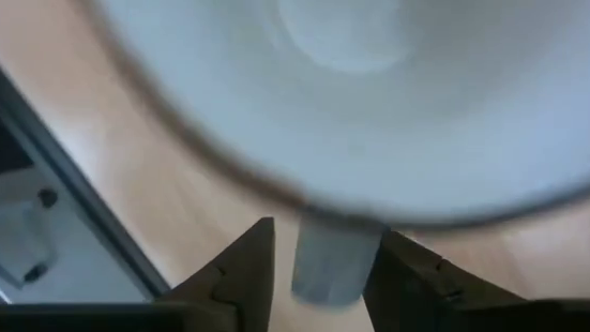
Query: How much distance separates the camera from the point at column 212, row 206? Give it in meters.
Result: The point at column 212, row 206 sits about 0.187 meters away.
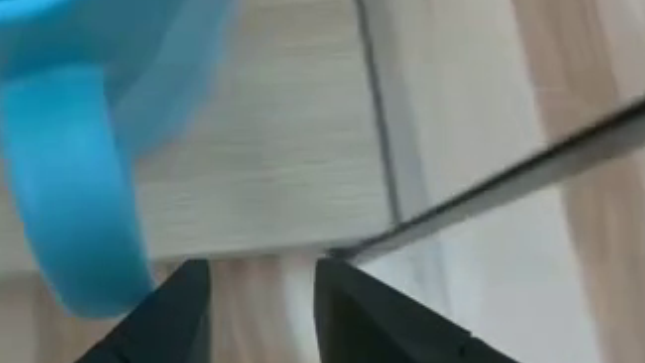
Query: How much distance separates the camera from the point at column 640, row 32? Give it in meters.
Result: The point at column 640, row 32 sits about 0.257 meters away.
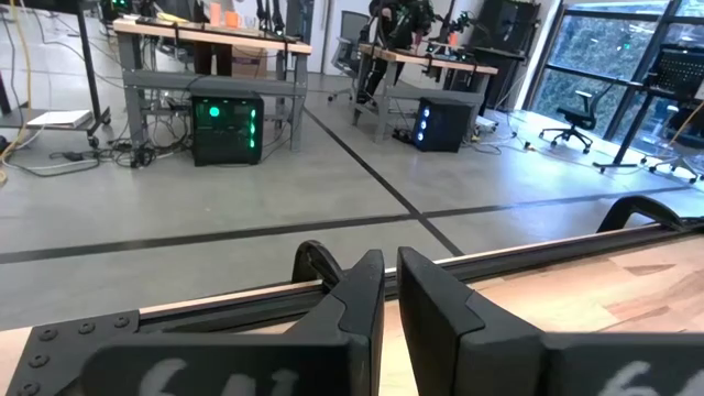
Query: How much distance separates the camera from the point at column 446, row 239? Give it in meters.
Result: The point at column 446, row 239 sits about 2.018 meters away.
